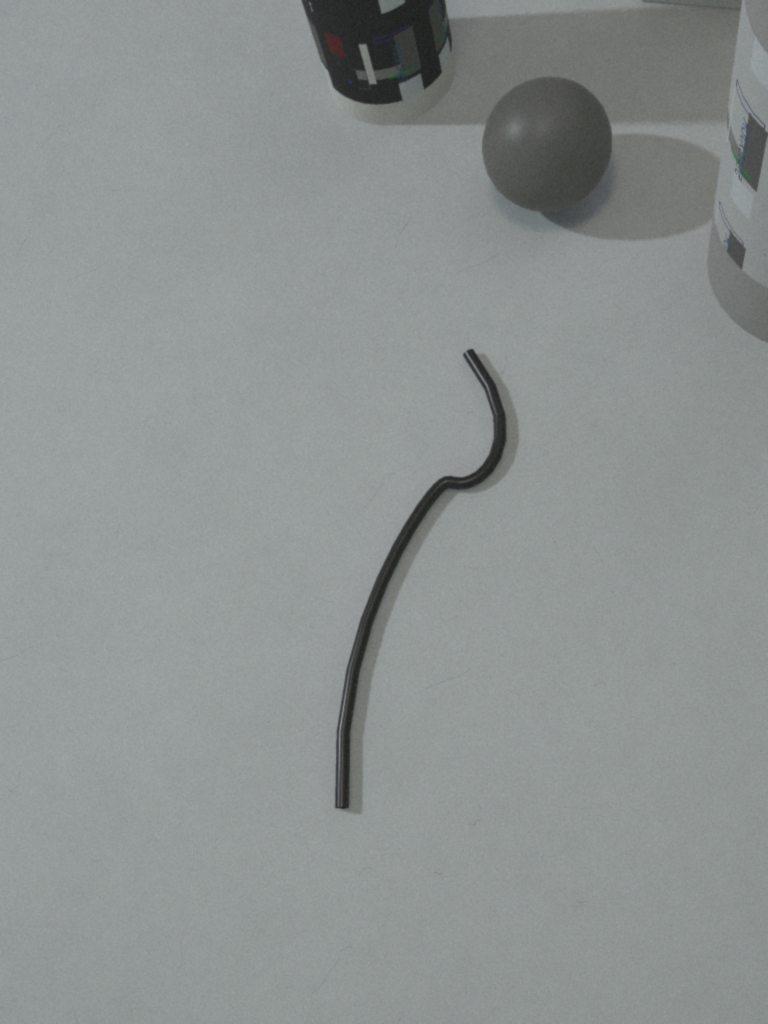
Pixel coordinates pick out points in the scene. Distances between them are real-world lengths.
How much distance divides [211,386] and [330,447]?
66 mm

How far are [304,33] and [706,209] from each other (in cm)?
22.8

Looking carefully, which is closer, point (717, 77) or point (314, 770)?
point (314, 770)

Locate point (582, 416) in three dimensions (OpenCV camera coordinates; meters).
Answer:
(0.084, -0.041, 0.497)

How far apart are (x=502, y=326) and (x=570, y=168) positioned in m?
0.072

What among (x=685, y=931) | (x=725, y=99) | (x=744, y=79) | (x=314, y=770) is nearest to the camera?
(x=744, y=79)

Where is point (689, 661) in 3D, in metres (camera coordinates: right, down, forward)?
(0.118, 0.058, 0.453)

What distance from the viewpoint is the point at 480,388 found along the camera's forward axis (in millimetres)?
511

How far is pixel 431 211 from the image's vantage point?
0.547 m

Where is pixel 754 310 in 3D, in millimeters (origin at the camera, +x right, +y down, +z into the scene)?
(152, -82, 479)

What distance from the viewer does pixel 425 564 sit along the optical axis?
0.487 m

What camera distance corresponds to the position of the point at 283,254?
1.817 ft

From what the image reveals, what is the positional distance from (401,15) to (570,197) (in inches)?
4.25

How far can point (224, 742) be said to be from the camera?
475 mm

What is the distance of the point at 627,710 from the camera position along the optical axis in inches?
17.76

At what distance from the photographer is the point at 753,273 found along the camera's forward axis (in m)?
0.458

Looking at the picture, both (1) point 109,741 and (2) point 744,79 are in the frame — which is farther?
(1) point 109,741

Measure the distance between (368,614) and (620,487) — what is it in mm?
116

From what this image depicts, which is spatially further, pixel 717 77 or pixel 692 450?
pixel 717 77

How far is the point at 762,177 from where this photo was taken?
40.7 cm

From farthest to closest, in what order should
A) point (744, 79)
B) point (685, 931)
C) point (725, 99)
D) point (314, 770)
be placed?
point (725, 99), point (314, 770), point (685, 931), point (744, 79)

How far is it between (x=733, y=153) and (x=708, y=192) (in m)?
0.107

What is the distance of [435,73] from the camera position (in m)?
0.551
